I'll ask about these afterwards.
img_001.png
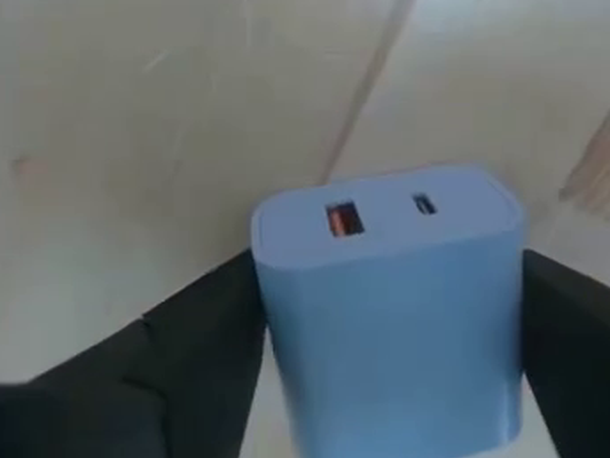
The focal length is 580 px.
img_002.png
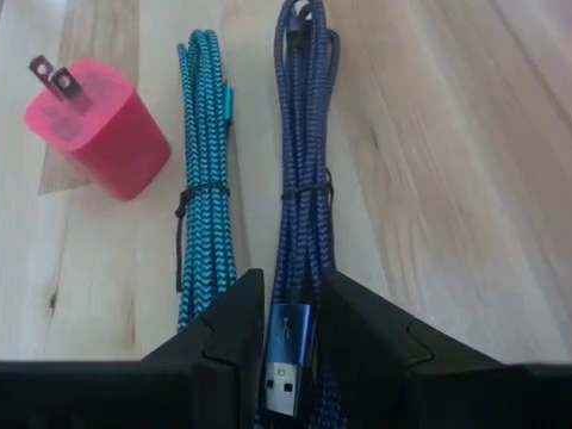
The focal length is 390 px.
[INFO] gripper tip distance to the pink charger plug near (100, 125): 8 cm.
